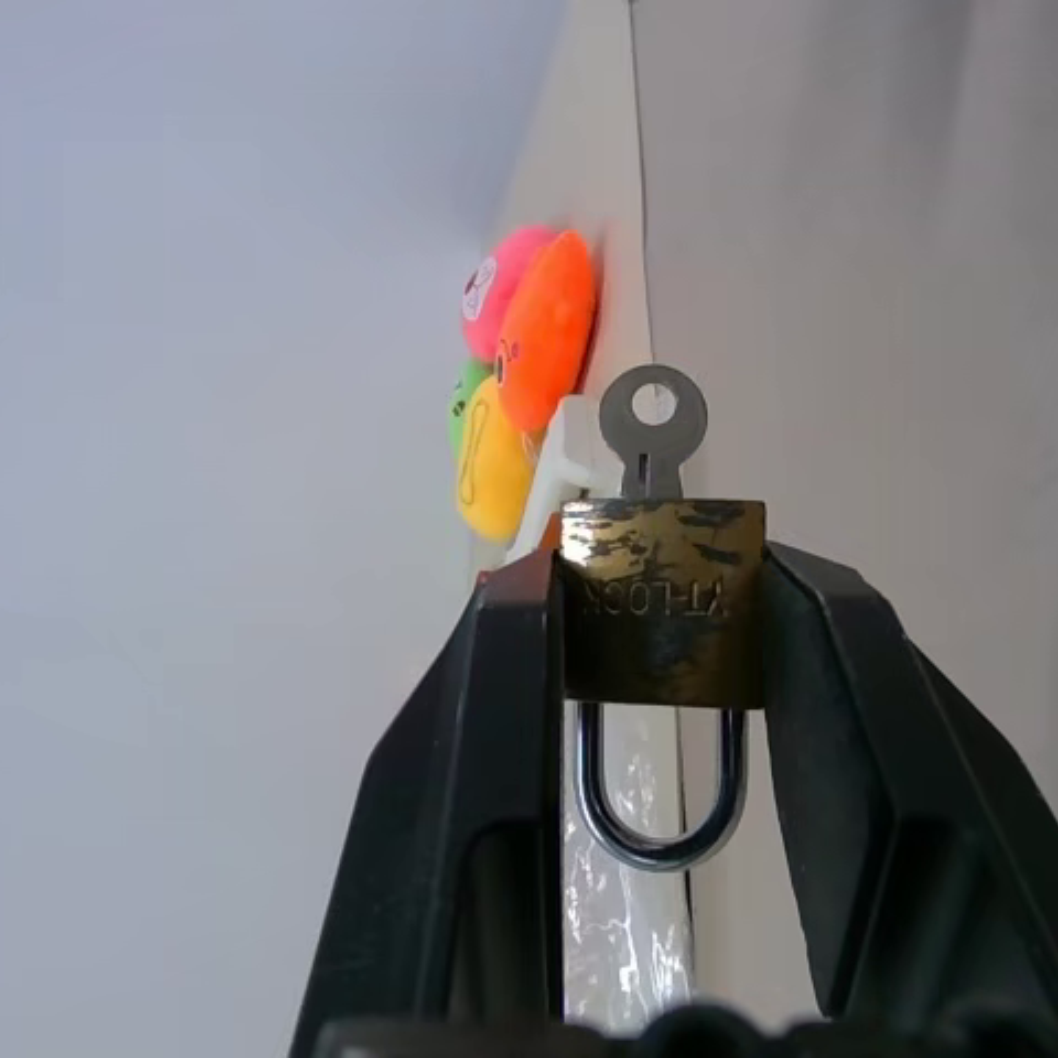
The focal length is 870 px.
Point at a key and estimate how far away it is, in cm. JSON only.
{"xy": [653, 419], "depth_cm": 10.0}
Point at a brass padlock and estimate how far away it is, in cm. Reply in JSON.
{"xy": [664, 598], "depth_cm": 9.4}
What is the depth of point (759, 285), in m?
0.284
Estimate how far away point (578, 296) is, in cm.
45.7
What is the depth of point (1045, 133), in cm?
16.8
